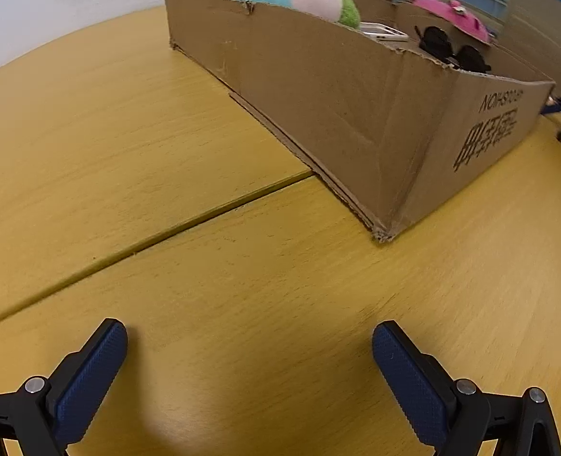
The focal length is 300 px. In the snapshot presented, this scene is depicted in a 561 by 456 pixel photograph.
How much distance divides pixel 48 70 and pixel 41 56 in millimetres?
172

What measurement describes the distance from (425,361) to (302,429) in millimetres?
50

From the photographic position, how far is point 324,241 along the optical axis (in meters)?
0.141

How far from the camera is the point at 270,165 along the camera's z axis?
17.0 centimetres

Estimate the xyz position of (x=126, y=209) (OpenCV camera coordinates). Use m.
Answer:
(-0.081, -0.010, 0.142)

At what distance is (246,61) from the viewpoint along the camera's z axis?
17.2 centimetres

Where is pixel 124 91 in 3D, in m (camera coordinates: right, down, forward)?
(-0.141, -0.129, 0.226)

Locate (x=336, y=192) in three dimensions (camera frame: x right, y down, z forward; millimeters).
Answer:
(30, -19, 156)

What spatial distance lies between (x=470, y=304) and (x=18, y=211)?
0.883ft

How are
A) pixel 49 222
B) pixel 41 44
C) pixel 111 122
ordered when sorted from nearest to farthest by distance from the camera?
pixel 49 222, pixel 111 122, pixel 41 44

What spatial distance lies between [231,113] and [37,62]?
1.587 ft

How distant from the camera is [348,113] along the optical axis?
0.121 meters

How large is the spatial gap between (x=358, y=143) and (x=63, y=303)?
0.502 feet

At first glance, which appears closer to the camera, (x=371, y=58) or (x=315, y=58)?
(x=371, y=58)

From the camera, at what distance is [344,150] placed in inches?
5.33

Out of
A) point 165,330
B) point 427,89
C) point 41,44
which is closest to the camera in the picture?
point 427,89

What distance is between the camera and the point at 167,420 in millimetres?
85

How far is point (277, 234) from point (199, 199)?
45mm

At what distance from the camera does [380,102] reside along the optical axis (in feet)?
0.340

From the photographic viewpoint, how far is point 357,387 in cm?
10.0

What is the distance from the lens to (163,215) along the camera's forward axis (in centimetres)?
14.1

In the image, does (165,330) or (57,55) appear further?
(57,55)

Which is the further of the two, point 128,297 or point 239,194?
point 239,194
